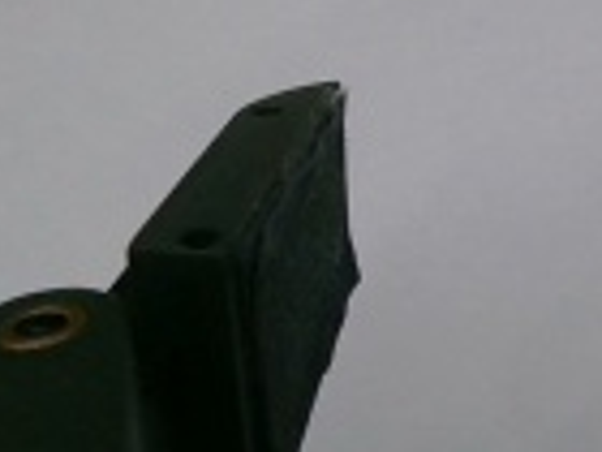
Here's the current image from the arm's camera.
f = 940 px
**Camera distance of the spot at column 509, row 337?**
0.205 meters

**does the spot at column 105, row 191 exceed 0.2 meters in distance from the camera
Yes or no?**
Yes

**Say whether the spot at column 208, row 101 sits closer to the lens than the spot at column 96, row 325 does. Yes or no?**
No

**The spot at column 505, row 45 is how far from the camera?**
0.252 meters

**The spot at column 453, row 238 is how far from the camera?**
0.220 meters

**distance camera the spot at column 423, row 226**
0.223 meters

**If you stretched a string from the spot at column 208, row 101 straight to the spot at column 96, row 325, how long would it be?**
0.176 meters

